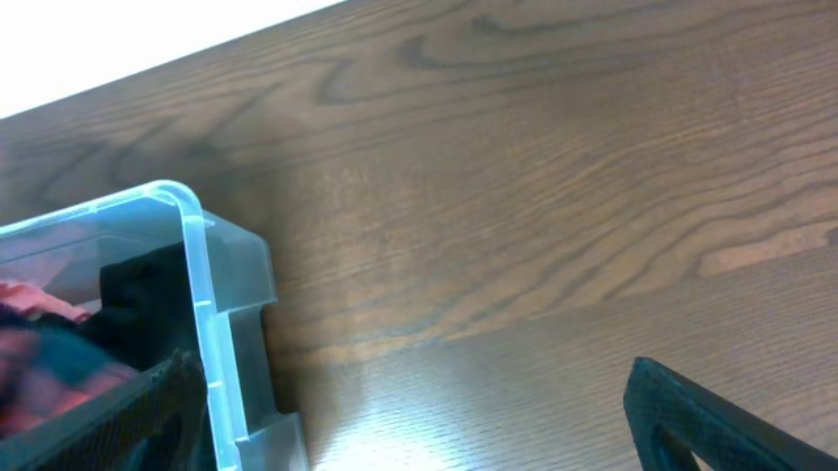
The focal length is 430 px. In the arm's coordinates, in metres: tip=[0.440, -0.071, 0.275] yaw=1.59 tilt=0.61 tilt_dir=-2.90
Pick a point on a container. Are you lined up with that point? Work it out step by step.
Container: pixel (83, 237)
Where the gripper would land if lowered vertically: (464, 325)
Gap right in the picture ≈ -0.274 m
Gap up in the picture ≈ 0.065 m
Picture right, in the arm's axes = (cos(yaw), sin(yaw)) = (cos(1.59), sin(1.59)) = (-0.019, 1.000)
Picture up, in the arm's axes = (-sin(yaw), cos(yaw)) = (-1.000, -0.019)
Move = gap right · picture right + gap up · picture up = -0.274 · (-0.019, 1.000) + 0.065 · (-1.000, -0.019) = (-0.060, -0.275) m
New position = tip + move = (0.440, -0.071) + (-0.060, -0.275) = (0.380, -0.346) m
Length of the move = √((-0.060)² + (-0.275)²) = 0.281 m
Lined up (within 0.02 m)? 0.281 ≥ 0.02, so no
